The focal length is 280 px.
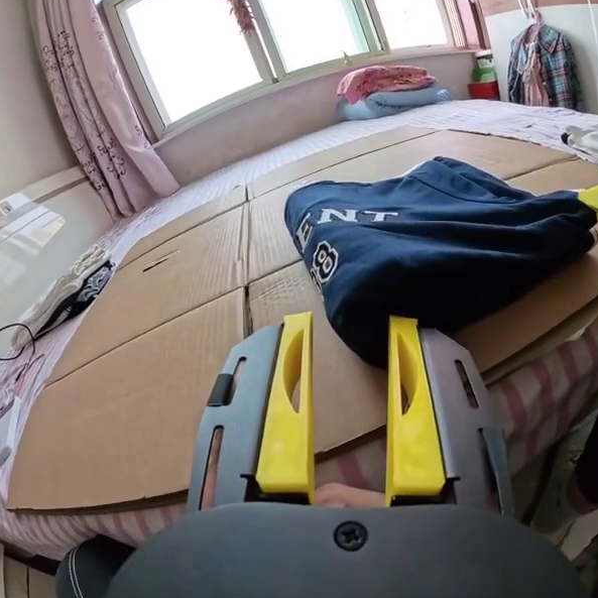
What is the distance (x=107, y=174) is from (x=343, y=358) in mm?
3240

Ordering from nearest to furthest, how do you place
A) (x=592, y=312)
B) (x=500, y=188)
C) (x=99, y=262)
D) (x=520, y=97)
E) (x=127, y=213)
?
(x=592, y=312) < (x=500, y=188) < (x=99, y=262) < (x=520, y=97) < (x=127, y=213)

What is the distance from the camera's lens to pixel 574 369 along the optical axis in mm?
240

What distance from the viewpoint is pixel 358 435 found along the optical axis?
0.259 metres

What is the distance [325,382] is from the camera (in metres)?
0.320

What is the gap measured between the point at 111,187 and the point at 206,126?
1.160 m

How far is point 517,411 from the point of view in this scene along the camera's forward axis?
0.246 metres

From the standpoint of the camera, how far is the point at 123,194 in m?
2.629

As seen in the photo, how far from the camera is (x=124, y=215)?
2.717m

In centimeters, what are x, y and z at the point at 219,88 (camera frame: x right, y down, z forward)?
(-96.7, -233.8, 264.4)

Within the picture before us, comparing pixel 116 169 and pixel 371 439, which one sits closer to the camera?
pixel 371 439

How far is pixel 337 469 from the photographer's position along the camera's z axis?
256 mm

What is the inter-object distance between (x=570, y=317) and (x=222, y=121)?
10.756ft

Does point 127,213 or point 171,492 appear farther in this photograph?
point 127,213

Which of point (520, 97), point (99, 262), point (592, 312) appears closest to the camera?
point (592, 312)

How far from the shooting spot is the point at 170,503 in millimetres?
270

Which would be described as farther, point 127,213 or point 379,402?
point 127,213

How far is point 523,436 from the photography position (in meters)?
0.267

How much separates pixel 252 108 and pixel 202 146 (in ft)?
2.170

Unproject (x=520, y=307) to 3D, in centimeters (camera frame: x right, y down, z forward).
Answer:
(26.3, 0.6, 27.1)

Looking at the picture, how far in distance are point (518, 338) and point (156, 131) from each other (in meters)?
3.669

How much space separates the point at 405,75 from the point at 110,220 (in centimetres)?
322.6

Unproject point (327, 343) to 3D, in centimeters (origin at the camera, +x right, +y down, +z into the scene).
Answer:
(3.6, 5.7, 35.8)
